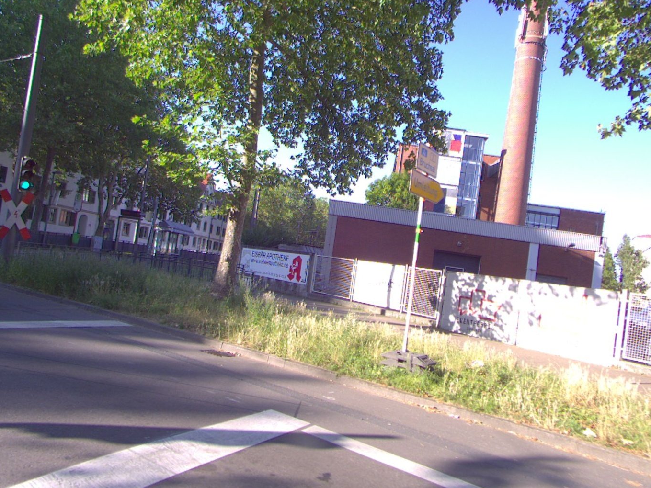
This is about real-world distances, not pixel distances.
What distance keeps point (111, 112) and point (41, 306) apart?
22.4 meters

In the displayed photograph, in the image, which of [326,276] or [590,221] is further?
[590,221]

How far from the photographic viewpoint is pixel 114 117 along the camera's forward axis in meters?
32.1

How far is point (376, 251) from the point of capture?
1027 inches

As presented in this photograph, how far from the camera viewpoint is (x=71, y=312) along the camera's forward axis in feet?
30.7

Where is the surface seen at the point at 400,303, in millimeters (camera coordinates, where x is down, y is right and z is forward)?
(1993, 2621, 16216)

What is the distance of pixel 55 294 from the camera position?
424 inches

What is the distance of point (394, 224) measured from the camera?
26024mm

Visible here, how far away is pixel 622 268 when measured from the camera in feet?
153

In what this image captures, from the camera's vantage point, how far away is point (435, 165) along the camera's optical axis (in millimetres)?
7490

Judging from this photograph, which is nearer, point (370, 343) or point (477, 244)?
point (370, 343)

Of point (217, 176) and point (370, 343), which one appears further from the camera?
point (217, 176)

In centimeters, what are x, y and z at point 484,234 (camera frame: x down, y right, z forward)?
(-50, 874, 2551)

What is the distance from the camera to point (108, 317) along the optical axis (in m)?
9.43

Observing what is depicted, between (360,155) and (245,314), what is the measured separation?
8.58 meters

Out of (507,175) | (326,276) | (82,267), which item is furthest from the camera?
(507,175)

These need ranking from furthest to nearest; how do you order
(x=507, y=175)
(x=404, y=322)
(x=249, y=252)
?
(x=507, y=175) > (x=249, y=252) > (x=404, y=322)

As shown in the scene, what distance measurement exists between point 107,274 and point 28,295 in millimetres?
1958

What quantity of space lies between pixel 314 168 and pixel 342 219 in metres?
10.1

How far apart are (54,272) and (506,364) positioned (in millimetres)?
9849

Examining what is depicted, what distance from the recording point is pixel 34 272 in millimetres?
10656

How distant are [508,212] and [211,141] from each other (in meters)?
44.8

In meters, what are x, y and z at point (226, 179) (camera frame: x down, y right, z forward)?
(-1.53, -2.42, 11.87)
